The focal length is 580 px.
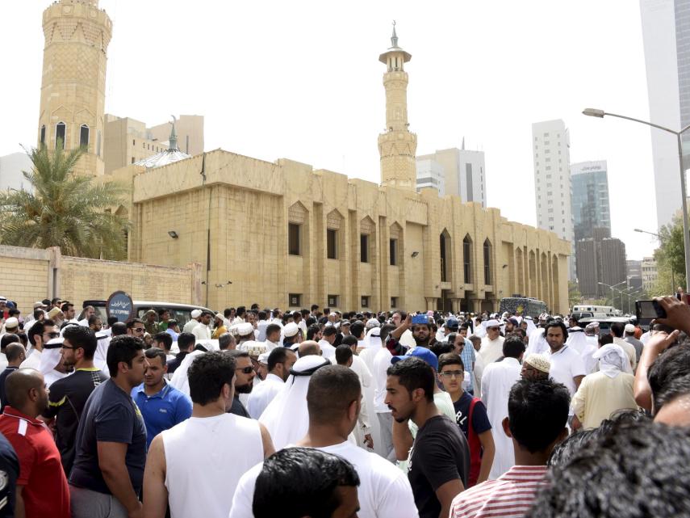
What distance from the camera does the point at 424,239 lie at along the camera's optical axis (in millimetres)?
35590

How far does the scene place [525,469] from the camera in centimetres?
219

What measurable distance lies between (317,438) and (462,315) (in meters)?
24.3

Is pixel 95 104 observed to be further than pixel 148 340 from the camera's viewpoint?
Yes

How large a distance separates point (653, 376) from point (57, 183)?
20.6 m

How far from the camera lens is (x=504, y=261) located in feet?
144

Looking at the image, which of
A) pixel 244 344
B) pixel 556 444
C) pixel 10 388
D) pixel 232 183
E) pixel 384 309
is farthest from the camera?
pixel 384 309

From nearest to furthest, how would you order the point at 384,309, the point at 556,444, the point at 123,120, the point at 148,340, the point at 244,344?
the point at 556,444, the point at 244,344, the point at 148,340, the point at 384,309, the point at 123,120

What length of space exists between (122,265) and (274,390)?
54.6ft

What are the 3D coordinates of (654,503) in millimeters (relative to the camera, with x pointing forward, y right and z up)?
(675, 355, -280)

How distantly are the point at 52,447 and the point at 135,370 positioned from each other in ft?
2.16

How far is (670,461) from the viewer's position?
71cm

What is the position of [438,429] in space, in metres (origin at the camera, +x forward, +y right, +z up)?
(3.08, 0.49, -0.90)

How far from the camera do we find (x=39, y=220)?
19851 millimetres

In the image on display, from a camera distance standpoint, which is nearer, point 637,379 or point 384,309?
point 637,379

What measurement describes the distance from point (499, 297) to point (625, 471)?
4254 cm

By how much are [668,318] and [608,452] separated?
9.86ft

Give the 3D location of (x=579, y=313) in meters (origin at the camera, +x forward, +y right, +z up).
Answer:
(29.57, 11.80, -2.77)

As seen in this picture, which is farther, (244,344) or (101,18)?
(101,18)

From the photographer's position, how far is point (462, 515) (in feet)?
6.89

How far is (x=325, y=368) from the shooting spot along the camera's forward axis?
2800 mm

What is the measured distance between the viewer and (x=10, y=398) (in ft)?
10.4

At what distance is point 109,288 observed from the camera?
19.6 m
